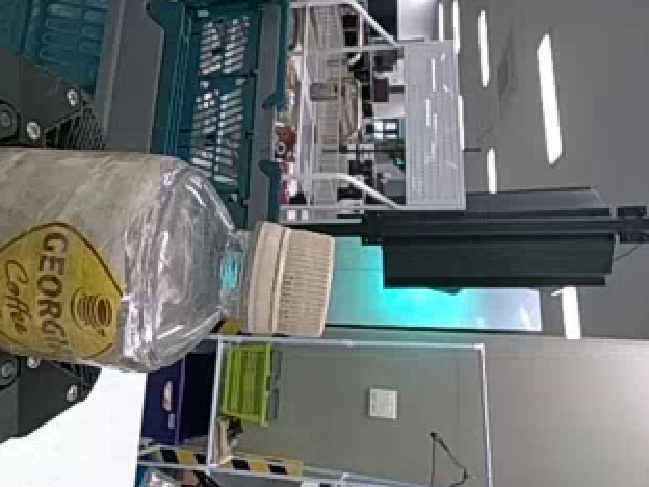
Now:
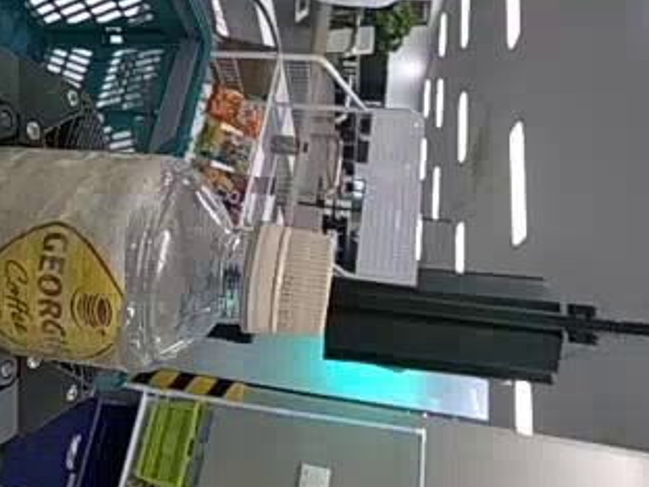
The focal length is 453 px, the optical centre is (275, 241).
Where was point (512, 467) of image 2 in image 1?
[568, 370]
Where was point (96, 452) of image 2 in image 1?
[188, 395]
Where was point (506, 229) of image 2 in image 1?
[540, 148]
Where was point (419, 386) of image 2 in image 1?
[471, 306]
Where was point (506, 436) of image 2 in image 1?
[556, 343]
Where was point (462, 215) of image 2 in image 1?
[492, 141]
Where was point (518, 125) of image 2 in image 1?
[546, 39]
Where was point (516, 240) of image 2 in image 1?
[552, 158]
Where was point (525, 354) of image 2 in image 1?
[577, 260]
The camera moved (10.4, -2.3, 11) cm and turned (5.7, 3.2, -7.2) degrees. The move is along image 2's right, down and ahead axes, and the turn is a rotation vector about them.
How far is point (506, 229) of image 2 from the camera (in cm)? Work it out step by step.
In image 1: (540, 148)
Lens distortion: small
Corrected for the turn = (540, 148) rotated by (-5.7, -3.2, 7.2) degrees = (511, 227)
Disparity in x = 511 − 506 = 5 px, too small to triangulate
Depth ≈ 458.3 cm
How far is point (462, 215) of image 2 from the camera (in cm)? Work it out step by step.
In image 1: (492, 141)
Lens distortion: small
Corrected for the turn = (492, 141) rotated by (-5.7, -3.2, 7.2) degrees = (467, 214)
Disparity in x = 467 − 462 = 5 px, too small to triangulate
Depth ≈ 636.8 cm
